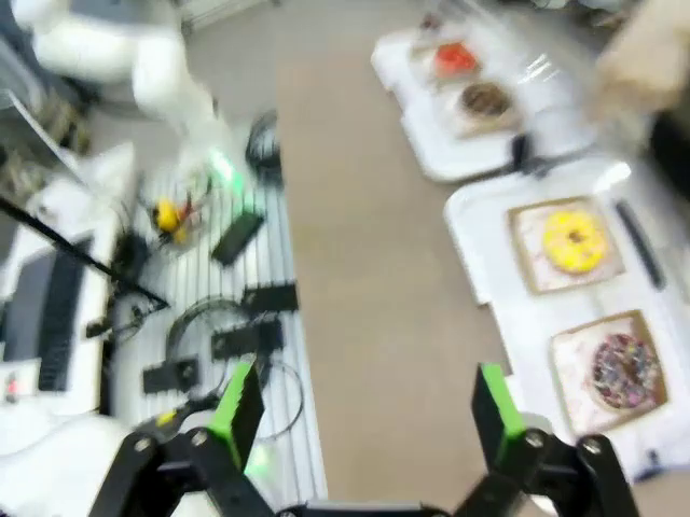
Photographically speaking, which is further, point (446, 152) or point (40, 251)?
point (40, 251)

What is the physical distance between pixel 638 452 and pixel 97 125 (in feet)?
11.858

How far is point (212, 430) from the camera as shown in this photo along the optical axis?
10.3cm

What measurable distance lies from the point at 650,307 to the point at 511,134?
359 millimetres

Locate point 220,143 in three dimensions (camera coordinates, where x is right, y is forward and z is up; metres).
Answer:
(-0.289, 0.843, 0.285)

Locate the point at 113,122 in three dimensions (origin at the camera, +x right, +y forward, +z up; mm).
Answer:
(-1825, 2565, 1142)

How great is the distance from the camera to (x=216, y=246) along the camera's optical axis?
0.825 metres

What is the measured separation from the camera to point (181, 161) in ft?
2.840

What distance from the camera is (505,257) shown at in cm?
51.0

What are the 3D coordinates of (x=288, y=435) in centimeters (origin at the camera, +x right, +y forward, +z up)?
(-9.8, 62.3, -28.7)

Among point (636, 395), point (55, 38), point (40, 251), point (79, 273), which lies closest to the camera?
point (636, 395)

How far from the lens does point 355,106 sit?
74.0 cm

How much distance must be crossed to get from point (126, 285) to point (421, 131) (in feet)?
1.866

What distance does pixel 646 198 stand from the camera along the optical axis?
0.486 metres

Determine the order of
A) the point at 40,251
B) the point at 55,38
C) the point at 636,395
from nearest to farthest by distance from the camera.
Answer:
the point at 636,395
the point at 55,38
the point at 40,251

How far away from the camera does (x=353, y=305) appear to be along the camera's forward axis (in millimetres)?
545

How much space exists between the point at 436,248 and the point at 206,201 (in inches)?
23.85

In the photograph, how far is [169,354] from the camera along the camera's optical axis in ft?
2.381

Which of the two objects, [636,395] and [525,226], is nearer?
[636,395]

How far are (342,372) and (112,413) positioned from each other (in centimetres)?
57.7

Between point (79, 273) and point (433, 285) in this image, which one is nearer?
point (433, 285)

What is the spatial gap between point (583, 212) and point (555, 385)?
0.246 m

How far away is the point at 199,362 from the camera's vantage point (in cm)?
72.1
